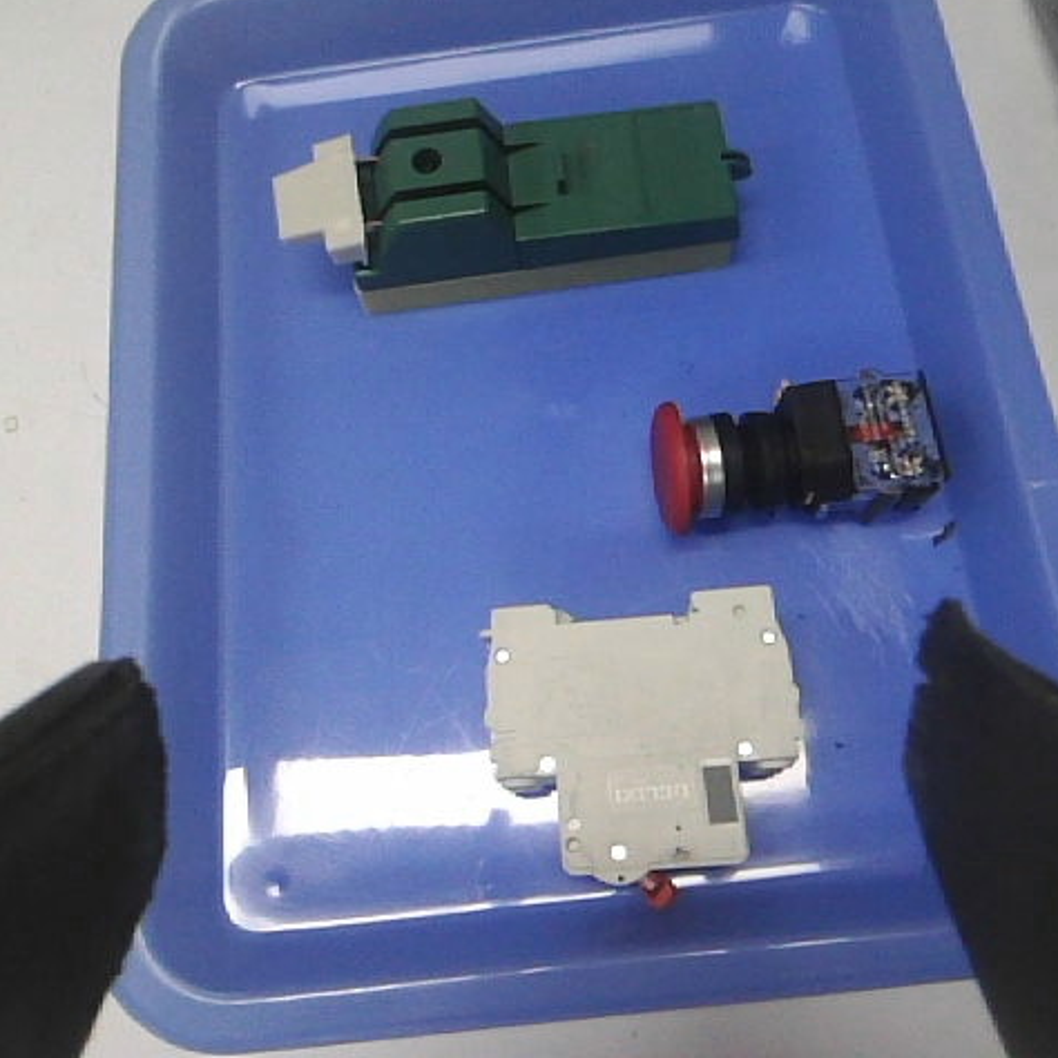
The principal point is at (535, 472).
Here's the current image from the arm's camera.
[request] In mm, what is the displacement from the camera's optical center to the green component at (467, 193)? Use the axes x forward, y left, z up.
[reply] (313, 19, 80)
